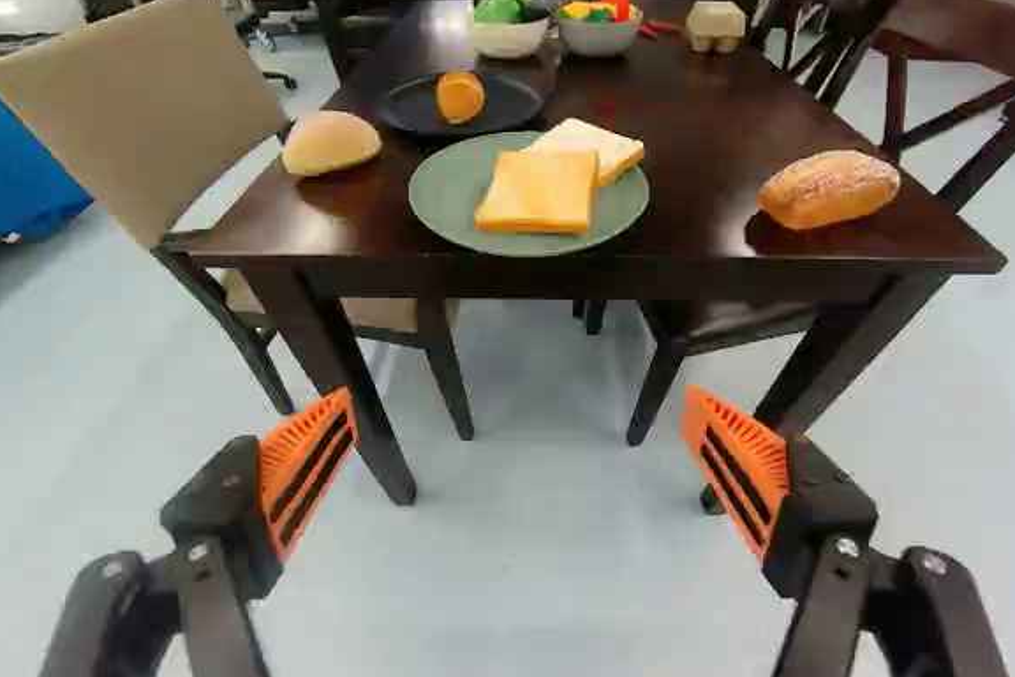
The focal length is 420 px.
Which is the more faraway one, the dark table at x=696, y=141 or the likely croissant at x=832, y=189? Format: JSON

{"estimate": "dark table"}

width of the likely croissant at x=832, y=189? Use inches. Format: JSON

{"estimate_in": 2.8}

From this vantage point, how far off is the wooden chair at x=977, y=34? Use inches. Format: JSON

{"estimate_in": 23.4}

